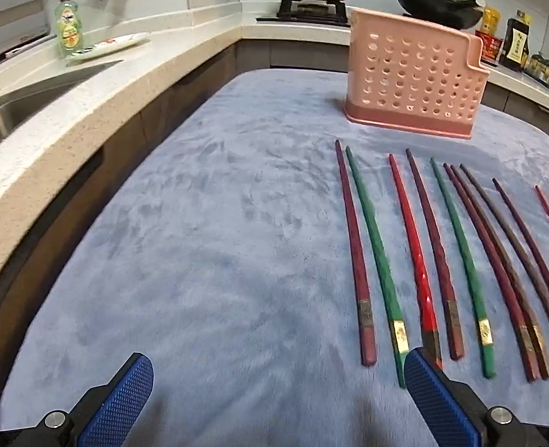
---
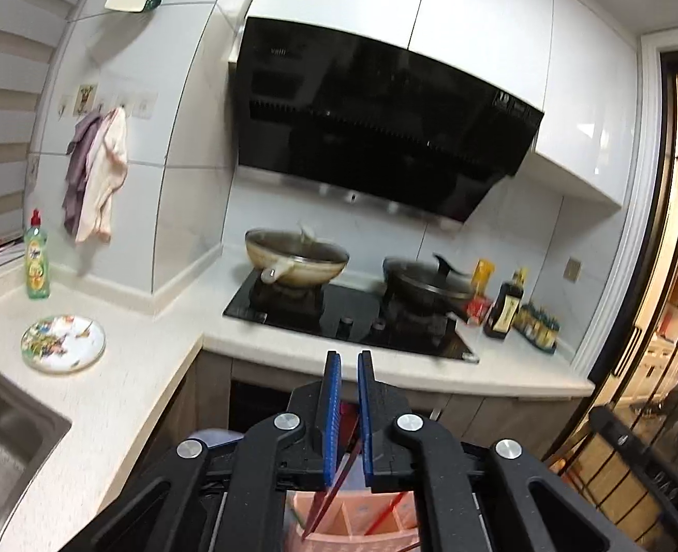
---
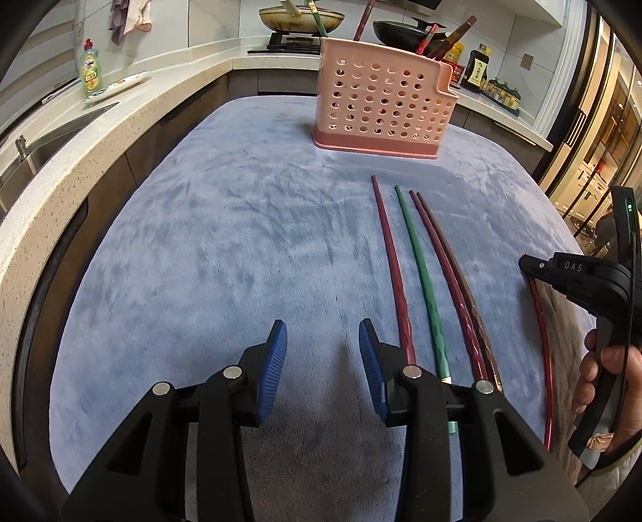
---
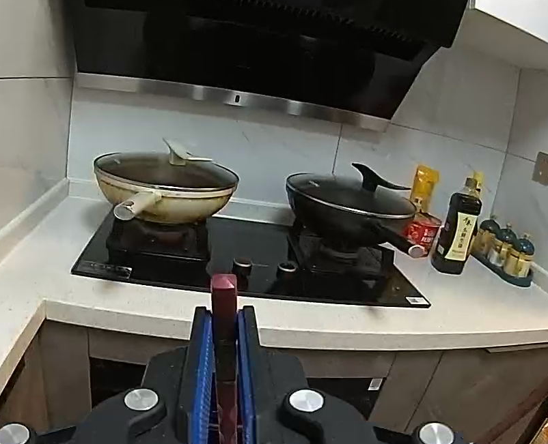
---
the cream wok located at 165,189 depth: 30.4in
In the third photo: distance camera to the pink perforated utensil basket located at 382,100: 9.6in
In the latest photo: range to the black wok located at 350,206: 34.6in
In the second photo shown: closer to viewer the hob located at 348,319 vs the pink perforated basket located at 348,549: The pink perforated basket
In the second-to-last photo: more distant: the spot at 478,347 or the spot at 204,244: The spot at 204,244
